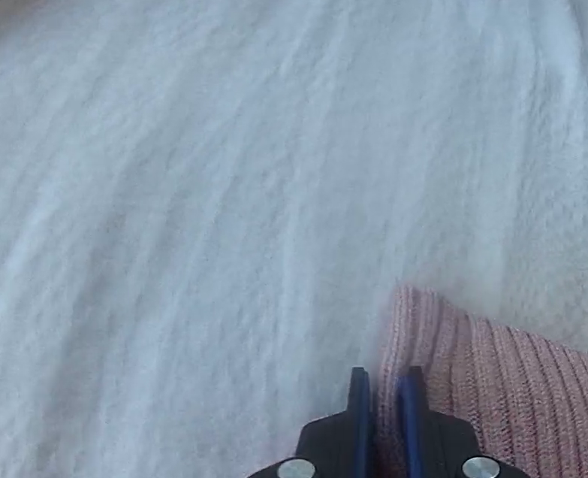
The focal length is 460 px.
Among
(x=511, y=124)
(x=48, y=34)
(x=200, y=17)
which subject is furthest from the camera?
(x=511, y=124)

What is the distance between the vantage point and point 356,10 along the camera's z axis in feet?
0.615

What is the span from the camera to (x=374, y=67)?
0.587 feet

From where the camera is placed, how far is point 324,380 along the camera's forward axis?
0.419 feet

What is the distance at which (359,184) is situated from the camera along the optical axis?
156mm

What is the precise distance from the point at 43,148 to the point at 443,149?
146mm

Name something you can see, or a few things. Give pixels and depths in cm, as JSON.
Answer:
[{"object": "white crinkled bedspread", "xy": [155, 125], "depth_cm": 13.4}]

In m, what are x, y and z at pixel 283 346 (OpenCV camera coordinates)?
(-0.003, 0.030, 0.127)

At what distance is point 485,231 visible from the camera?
0.558 feet

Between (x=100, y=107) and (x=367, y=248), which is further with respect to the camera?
(x=367, y=248)

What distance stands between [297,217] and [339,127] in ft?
0.133

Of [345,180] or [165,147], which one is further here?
[345,180]

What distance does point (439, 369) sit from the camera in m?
0.137

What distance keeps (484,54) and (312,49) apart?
0.103 meters

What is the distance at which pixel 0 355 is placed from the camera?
9.5 cm

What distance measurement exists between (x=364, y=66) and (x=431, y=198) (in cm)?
6.1

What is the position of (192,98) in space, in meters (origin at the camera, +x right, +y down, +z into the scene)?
(-0.034, -0.045, 0.142)

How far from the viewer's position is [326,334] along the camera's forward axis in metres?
0.133
